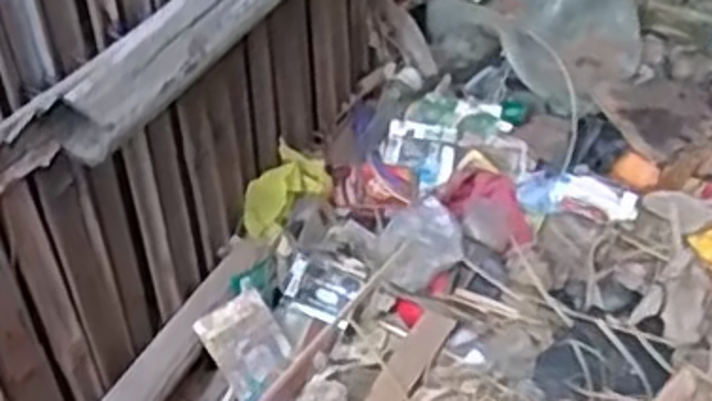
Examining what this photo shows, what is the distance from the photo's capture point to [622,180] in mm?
1156

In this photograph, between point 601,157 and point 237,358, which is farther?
point 601,157

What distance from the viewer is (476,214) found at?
1119 millimetres

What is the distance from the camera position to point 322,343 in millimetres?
1022

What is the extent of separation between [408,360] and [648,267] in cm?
25.6

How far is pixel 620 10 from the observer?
4.245 feet

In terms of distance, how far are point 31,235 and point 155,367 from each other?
0.672 ft

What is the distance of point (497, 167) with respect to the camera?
1.176 metres

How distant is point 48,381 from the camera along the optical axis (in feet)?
2.832

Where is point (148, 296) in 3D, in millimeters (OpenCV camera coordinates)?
(-191, 88, 973)

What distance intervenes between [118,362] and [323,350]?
20.3 centimetres

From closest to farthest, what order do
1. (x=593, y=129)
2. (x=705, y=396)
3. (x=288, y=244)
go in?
(x=705, y=396) → (x=288, y=244) → (x=593, y=129)

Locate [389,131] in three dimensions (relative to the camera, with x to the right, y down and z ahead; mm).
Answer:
(37, -76, 1188)

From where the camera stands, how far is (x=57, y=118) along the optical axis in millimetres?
765

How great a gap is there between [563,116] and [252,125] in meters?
0.402

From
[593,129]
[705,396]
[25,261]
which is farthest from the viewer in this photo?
[593,129]

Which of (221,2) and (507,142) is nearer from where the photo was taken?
(221,2)

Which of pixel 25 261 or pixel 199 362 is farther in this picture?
pixel 199 362

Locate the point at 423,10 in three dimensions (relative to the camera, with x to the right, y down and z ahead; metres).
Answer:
(0.080, -0.223, 1.273)

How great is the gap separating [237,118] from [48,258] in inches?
10.78

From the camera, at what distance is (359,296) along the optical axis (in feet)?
3.418

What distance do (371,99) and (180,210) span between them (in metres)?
0.333

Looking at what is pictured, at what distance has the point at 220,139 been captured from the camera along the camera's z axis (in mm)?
1017
